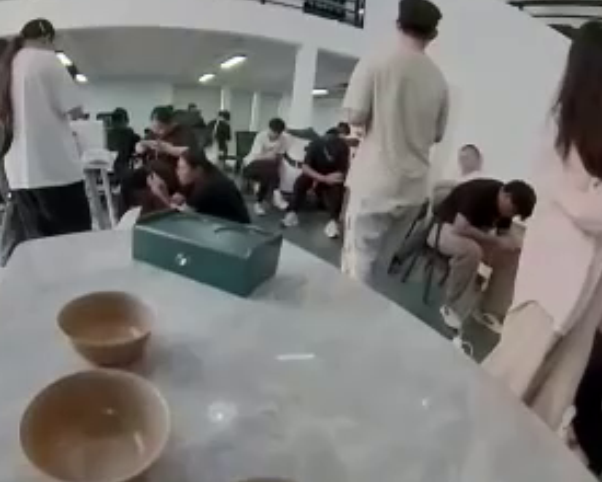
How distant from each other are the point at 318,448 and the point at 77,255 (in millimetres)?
564

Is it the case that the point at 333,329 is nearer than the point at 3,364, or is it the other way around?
the point at 3,364

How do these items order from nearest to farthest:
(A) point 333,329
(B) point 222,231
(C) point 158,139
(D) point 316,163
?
(A) point 333,329
(B) point 222,231
(C) point 158,139
(D) point 316,163

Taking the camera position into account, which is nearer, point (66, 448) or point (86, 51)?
point (66, 448)

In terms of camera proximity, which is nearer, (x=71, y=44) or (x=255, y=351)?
(x=255, y=351)

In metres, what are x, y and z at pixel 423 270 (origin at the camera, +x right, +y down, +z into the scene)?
(1.254, 0.262, 3.586)

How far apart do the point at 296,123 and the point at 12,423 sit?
567.2 centimetres

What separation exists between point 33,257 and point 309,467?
0.617 meters

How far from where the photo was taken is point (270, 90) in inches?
249.29

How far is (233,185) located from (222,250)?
6.506 feet

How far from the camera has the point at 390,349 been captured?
497 mm

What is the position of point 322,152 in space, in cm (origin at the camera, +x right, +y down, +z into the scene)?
(27.1, -101.2, 407.5)

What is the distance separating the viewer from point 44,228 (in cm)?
167.2

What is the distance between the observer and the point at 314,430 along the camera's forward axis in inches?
12.05

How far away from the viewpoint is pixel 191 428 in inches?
10.15

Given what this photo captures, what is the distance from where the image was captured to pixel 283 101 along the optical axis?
21.032ft

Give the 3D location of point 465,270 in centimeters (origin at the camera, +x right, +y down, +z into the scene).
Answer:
(119.2, 16.6, 251.4)

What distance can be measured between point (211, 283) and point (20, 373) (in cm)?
33.5

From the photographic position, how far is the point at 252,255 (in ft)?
1.717

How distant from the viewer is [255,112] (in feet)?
20.765

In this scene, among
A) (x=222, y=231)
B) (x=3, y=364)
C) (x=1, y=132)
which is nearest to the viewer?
(x=1, y=132)

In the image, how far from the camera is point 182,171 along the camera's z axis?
7.850 feet

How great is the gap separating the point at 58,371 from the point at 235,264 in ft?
1.027
